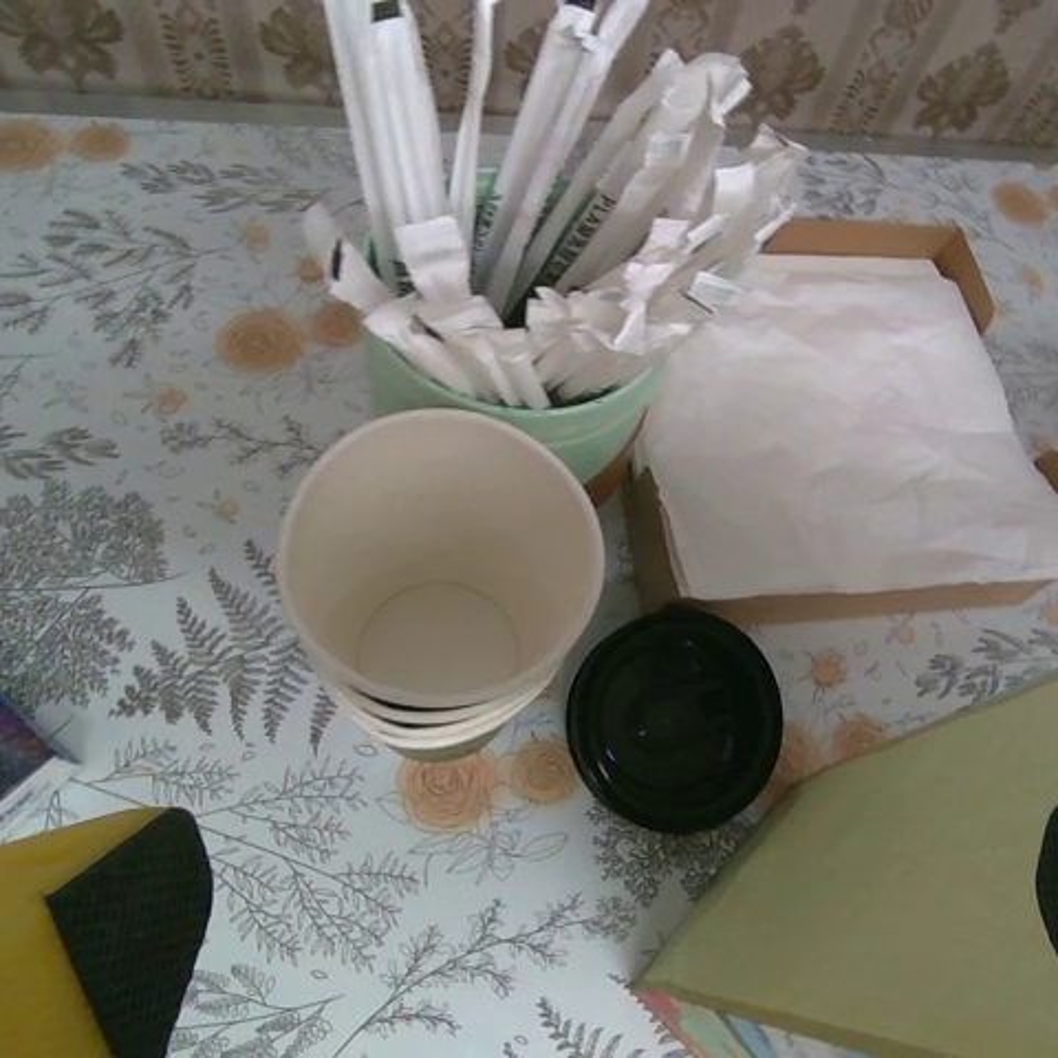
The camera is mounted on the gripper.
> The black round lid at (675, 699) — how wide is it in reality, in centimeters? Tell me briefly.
For the black round lid at (675, 699), the width is 8.9 cm.
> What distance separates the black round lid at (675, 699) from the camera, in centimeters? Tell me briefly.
The camera is separated from the black round lid at (675, 699) by 36.8 cm.
